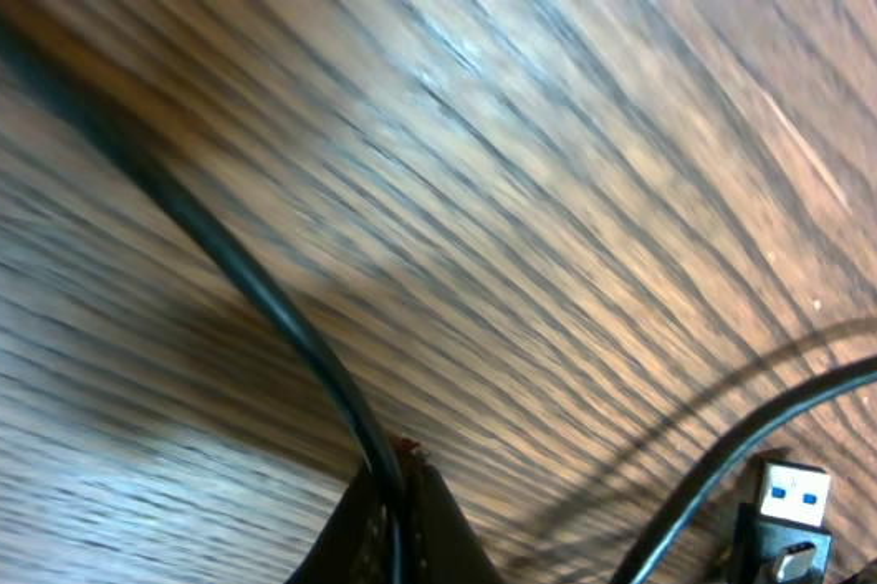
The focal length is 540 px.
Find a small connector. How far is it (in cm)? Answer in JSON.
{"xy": [793, 493], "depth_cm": 11.7}
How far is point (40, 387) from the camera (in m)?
0.07
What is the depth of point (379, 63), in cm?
6.7
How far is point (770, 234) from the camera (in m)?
0.09
